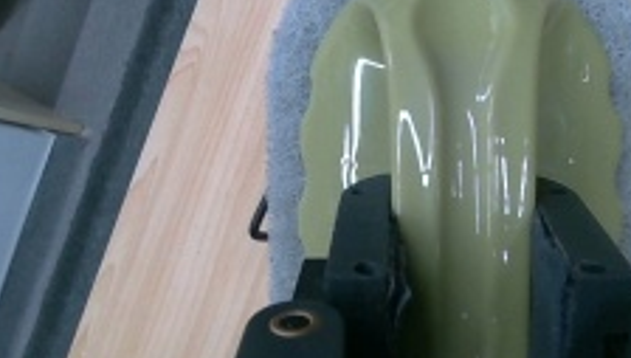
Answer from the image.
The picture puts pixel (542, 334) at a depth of 7.8 cm.
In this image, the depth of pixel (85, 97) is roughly 152.3 cm.
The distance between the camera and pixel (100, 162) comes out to 146.4 cm.
